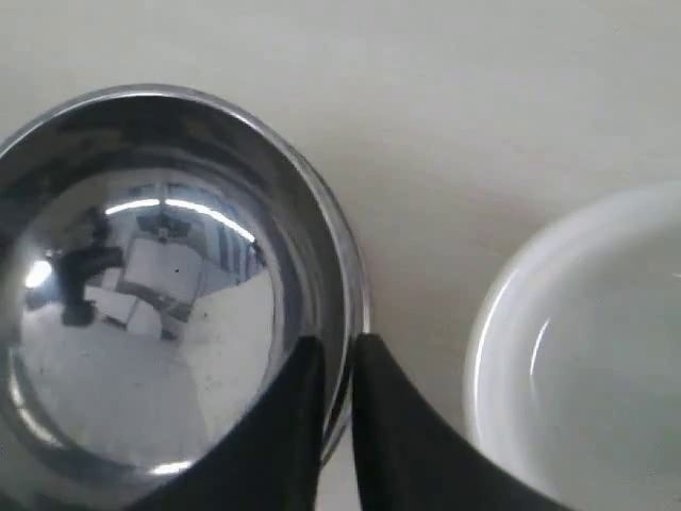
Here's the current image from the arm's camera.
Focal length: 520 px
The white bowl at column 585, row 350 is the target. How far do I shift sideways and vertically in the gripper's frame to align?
Right: 9.2 centimeters, down: 3.7 centimeters
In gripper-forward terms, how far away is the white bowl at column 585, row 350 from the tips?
6.6 centimeters
